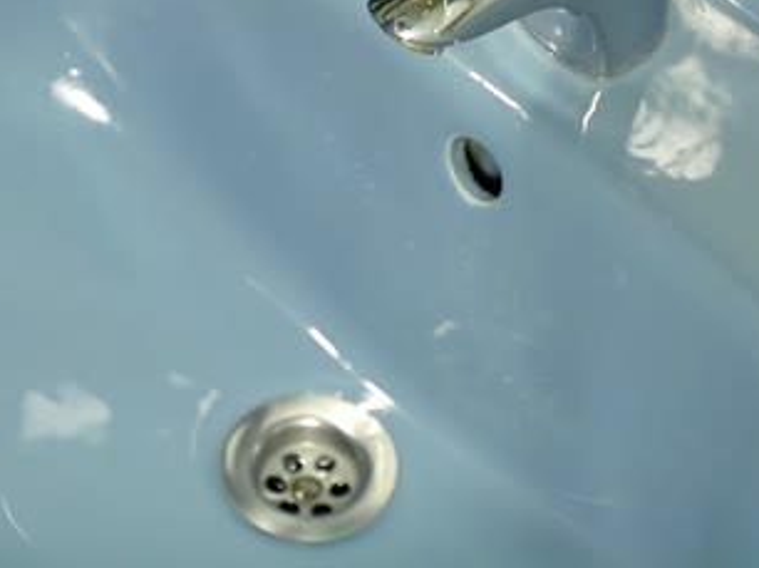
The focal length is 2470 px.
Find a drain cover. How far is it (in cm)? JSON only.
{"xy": [311, 467], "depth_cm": 94.3}
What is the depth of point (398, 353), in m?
0.944
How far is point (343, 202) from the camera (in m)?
0.926
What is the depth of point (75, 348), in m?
0.935
